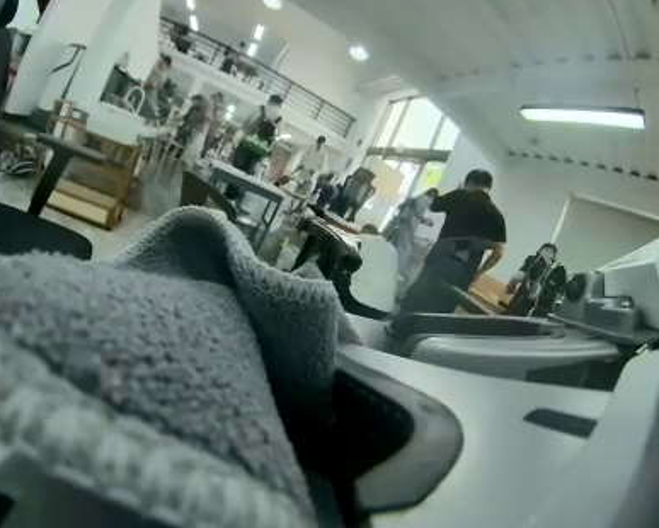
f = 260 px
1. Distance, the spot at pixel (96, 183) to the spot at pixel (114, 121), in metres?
0.701
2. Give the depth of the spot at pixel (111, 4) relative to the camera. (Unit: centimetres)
98.4
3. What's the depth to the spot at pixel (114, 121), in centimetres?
115.9
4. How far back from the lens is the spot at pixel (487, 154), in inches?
146.2
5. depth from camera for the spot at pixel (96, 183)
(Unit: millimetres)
1522
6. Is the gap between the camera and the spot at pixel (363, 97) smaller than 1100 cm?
Yes
